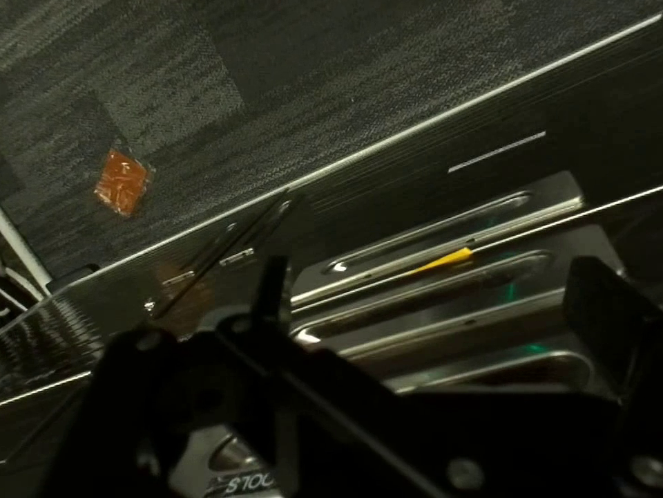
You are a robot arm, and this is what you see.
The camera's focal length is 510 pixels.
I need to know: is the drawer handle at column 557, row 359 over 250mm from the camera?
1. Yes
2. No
2
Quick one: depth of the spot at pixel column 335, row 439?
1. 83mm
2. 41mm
1
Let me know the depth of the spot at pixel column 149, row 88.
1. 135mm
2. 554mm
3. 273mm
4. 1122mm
4
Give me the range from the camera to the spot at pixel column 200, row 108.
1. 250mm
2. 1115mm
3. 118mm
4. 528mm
2
